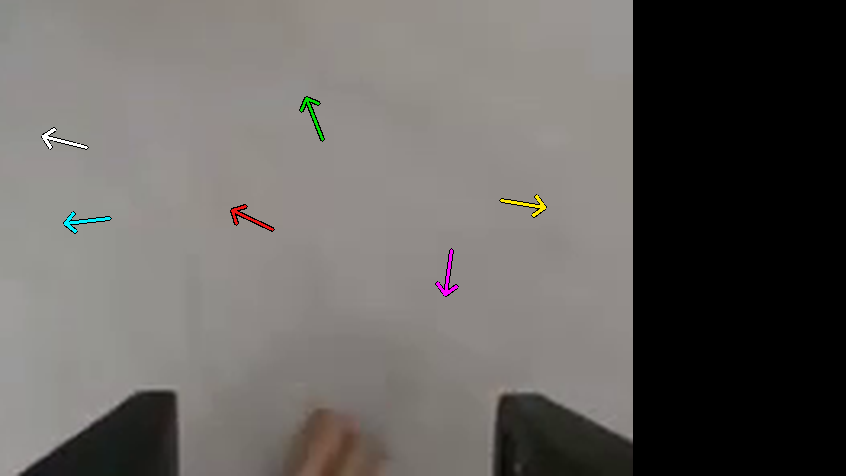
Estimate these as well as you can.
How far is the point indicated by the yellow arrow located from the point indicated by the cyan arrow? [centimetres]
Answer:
Roughly 8.0 cm.
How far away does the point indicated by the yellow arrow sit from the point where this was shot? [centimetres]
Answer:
The point indicated by the yellow arrow sits about 17.5 cm away.
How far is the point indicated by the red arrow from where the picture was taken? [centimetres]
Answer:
It's 17.6 cm away.
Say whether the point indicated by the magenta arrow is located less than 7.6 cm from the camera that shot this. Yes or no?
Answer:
No
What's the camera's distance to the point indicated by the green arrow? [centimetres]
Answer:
I'd estimate 17.9 cm.
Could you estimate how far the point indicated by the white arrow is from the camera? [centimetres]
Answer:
Its depth is about 17.9 cm.
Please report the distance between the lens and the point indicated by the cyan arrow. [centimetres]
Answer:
That's 17.7 cm.
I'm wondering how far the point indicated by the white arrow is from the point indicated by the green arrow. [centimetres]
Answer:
About 4.6 cm, straight-line.
